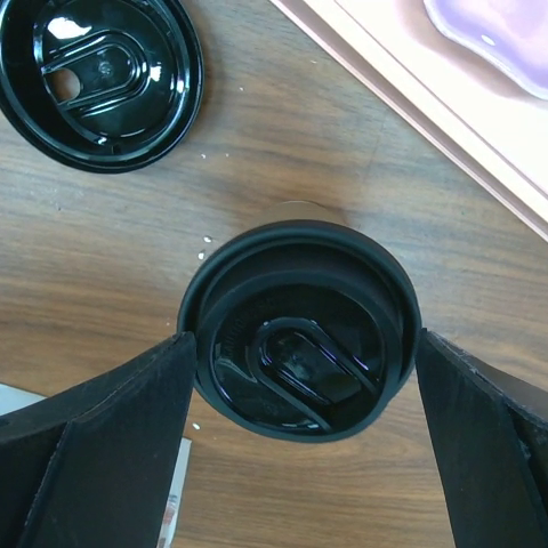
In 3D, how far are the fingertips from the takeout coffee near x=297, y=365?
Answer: 1.3 centimeters
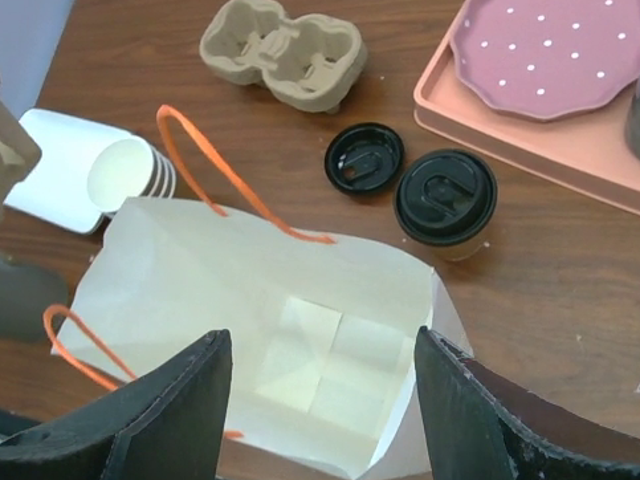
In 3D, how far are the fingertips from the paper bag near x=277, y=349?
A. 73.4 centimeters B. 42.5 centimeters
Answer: B
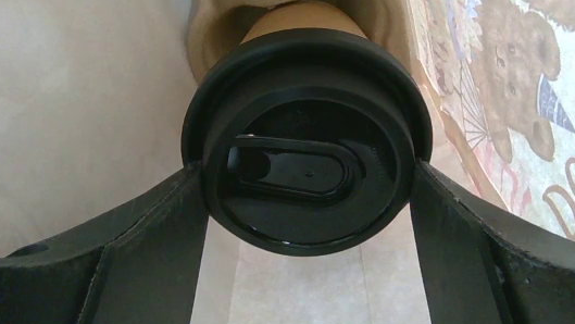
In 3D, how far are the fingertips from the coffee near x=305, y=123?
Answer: 1.7 centimeters
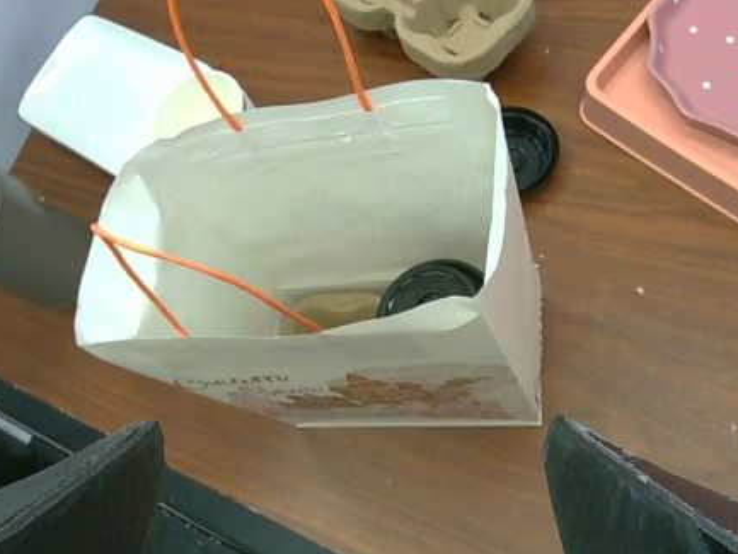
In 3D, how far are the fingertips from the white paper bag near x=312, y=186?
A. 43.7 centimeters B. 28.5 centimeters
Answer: B
